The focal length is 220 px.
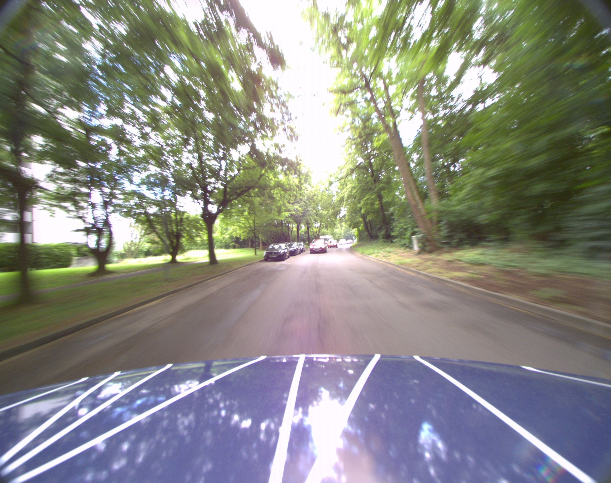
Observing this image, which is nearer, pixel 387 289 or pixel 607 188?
pixel 607 188

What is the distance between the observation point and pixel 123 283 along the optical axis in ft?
35.2

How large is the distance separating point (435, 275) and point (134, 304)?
9.82m

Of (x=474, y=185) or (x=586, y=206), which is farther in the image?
(x=474, y=185)

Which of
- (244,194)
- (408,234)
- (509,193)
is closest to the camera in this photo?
(509,193)

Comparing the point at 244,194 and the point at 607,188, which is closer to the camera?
the point at 607,188

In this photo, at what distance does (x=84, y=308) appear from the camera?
577cm

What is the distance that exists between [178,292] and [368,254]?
1439 centimetres

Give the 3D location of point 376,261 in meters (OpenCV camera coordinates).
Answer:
(4.76, 1.38, 14.83)

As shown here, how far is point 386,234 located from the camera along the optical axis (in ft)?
77.2

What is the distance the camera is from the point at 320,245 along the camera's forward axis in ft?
88.5

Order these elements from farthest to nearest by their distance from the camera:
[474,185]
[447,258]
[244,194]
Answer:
[244,194] > [447,258] > [474,185]

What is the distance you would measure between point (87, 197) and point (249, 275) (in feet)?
48.5

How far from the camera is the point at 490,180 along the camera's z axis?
22.0 feet

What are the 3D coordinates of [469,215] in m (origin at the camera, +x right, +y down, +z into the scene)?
(7.32, -1.14, 10.02)

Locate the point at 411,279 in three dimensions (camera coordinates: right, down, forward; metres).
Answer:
(4.17, 1.50, 8.80)

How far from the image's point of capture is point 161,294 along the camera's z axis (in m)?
7.28

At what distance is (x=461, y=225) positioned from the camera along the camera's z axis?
1199cm

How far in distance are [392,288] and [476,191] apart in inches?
163

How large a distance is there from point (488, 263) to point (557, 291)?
298 cm

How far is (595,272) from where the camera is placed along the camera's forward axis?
494 centimetres

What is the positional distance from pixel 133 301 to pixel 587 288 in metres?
10.9

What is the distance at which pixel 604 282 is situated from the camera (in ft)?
14.7
